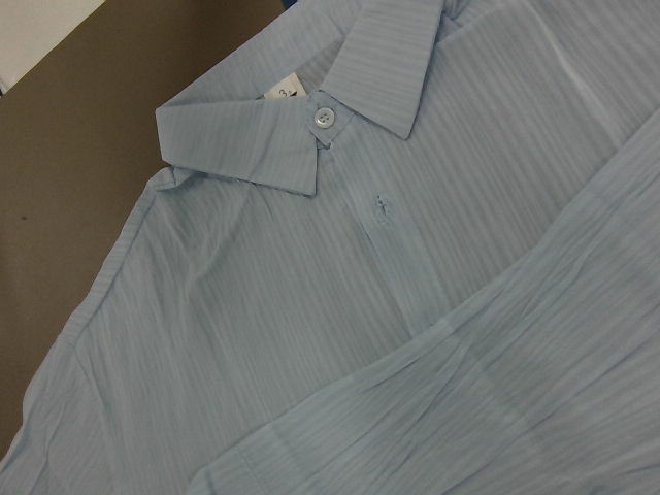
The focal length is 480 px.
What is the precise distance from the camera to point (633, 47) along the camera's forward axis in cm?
23.1

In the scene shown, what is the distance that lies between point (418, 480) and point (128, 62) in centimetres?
34.8

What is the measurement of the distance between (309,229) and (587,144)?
155 mm

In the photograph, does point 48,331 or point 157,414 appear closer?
point 157,414

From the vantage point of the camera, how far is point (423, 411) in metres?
0.253

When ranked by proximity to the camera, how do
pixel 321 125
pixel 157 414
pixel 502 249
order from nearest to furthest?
pixel 502 249 → pixel 321 125 → pixel 157 414

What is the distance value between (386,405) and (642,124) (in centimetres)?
19.2

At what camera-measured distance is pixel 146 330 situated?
13.09 inches

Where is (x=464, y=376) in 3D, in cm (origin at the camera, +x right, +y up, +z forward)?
(6.9, -6.8, 24.7)

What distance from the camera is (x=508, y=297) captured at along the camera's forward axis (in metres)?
0.242

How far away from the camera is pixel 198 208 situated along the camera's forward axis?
32.5 cm

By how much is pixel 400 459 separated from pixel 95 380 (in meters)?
0.228

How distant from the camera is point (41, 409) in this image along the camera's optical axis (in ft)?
1.200

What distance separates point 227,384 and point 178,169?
149mm

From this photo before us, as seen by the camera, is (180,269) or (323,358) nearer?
(323,358)

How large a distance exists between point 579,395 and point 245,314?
0.622 feet

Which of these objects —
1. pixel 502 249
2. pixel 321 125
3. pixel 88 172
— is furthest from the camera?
pixel 88 172

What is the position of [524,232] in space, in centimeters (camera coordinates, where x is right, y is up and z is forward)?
(9.8, 0.7, 24.3)

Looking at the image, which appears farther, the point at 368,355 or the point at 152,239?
the point at 152,239

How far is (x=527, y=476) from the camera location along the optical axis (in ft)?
0.757

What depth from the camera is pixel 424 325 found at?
25.7 cm

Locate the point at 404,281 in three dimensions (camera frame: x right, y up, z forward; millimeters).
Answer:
(41, -19, 264)

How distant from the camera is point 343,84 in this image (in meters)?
0.289
